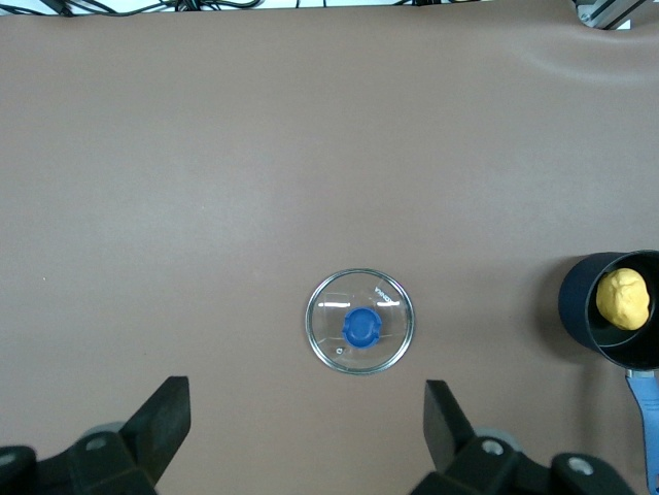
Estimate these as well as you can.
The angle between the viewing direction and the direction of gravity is 2°.
